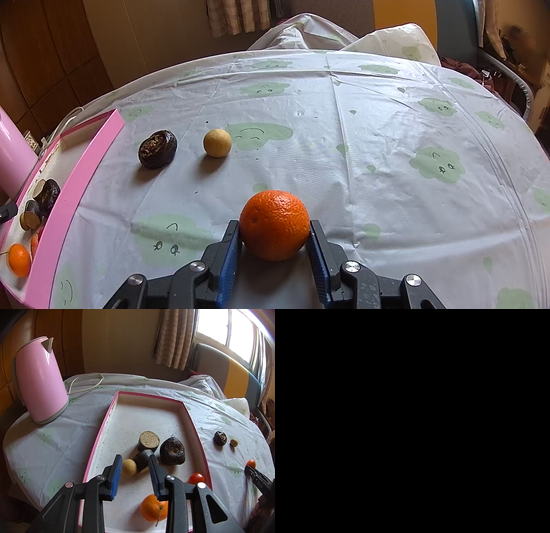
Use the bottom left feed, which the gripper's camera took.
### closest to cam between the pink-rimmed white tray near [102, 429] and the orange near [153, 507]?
The orange

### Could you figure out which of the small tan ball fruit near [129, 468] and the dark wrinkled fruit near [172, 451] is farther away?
The dark wrinkled fruit

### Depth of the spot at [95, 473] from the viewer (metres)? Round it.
About 0.15 meters

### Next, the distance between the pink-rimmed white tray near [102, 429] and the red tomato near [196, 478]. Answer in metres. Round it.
About 0.18 meters

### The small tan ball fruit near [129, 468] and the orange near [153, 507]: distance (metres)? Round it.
About 0.06 meters

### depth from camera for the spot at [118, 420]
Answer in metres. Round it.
About 0.24 meters

